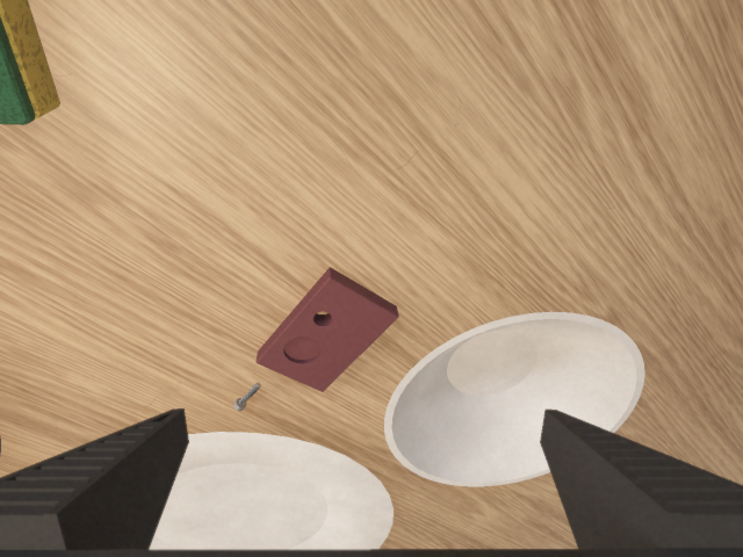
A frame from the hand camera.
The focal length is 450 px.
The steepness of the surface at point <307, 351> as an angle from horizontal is 0 degrees.
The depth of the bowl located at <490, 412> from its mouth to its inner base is 4 centimeters.
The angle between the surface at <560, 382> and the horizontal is 43 degrees.
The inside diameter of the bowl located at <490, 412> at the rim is 14 centimeters.
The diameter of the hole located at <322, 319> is 1 centimeter.
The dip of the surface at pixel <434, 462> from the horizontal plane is 45 degrees.
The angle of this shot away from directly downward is 35 degrees.
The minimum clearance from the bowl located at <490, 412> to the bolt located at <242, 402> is 8 centimeters.
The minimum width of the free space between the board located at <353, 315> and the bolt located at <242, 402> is 2 centimeters.
